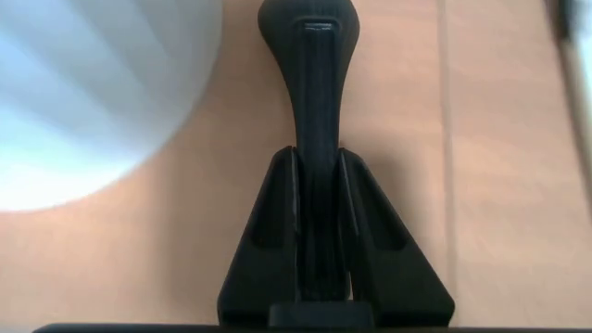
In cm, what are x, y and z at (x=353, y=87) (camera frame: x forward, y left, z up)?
(14.6, -2.8, 3.8)

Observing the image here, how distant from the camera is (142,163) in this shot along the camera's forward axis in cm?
13.1

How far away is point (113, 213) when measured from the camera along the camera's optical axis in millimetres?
126

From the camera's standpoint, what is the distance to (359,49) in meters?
0.152

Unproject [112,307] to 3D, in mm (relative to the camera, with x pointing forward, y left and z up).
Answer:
(119, 72, -56)

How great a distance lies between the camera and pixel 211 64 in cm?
14.5

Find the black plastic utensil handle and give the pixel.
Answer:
(309, 74)

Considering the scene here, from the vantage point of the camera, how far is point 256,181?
0.132 meters

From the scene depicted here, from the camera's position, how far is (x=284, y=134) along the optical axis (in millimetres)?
139

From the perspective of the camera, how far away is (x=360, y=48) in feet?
0.499

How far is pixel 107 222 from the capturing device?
12.6 cm
